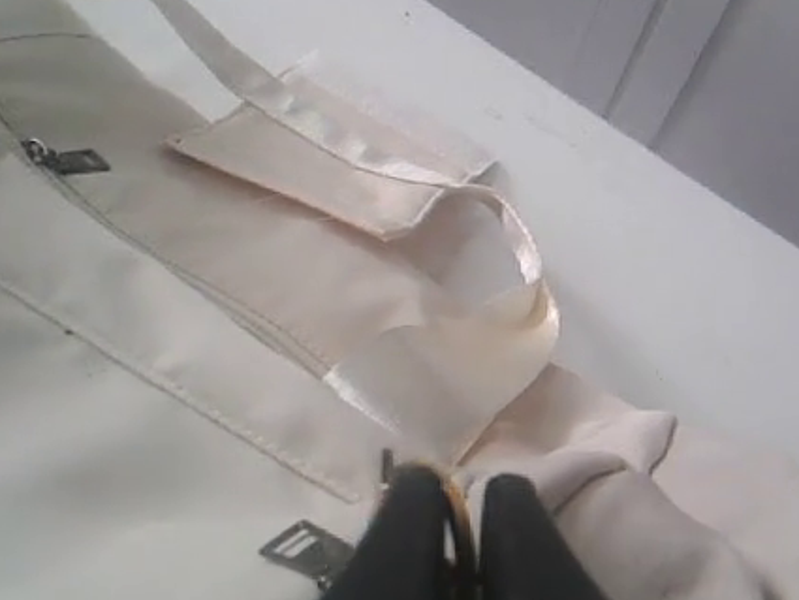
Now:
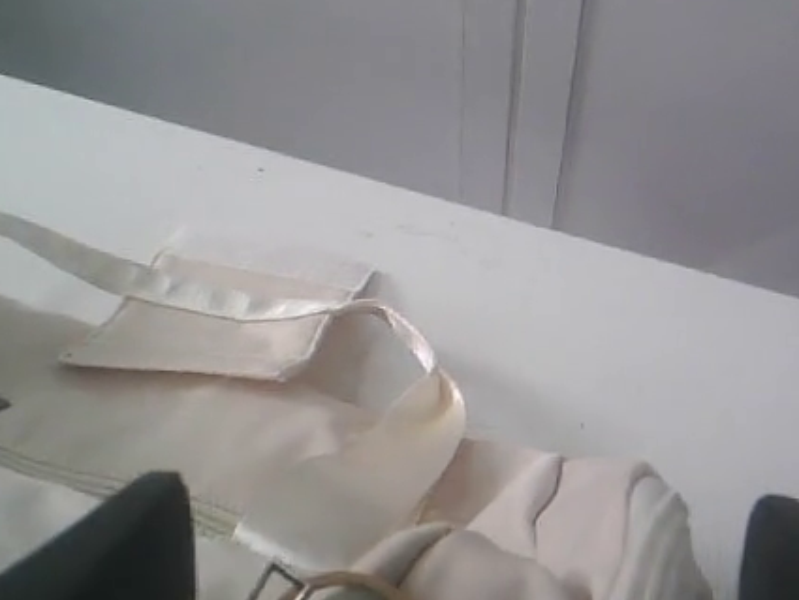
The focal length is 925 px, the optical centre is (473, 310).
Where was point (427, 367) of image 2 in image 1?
[527, 276]
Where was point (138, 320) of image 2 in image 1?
[252, 129]
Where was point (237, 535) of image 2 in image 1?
[329, 378]
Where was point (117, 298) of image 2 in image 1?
[237, 99]
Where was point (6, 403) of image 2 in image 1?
[106, 166]
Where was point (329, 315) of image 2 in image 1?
[444, 190]
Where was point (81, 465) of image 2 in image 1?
[170, 255]
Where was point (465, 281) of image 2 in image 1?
[583, 202]
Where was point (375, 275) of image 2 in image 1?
[495, 165]
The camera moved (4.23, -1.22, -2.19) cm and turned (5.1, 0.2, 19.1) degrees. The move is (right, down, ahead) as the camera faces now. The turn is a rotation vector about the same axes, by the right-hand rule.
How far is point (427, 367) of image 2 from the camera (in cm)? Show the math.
In image 1: (527, 276)
Lens distortion: small
With the camera's turn undone = (527, 276) rotated by (-5.1, -0.2, -19.1) degrees = (523, 342)
Parallax in x = 523 − 427 = 96 px
Pixels from centre = 523 − 473 = 50 px
Depth = (focal length × move right − pixels from centre × move ahead) / parallax = (925 × 4.23 − 50 × (-2.19)) / 96 = (3912.75 − (-109.5)) / 96 = 4022.25 / 96 = 41.9 cm
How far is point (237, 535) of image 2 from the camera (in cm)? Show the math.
In image 1: (329, 378)
Lens distortion: small
With the camera's turn undone = (329, 378) rotated by (-5.1, -0.2, -19.1) degrees = (368, 505)
Parallax in x = 368 − 237 = 131 px
Pixels from centre = 368 − 473 = -105 px
Depth = (focal length × move right − pixels from centre × move ahead) / parallax = (925 × 4.23 − (-105) × (-2.19)) / 131 = (3912.75 − 229.95) / 131 = 3682.8 / 131 = 28.1 cm
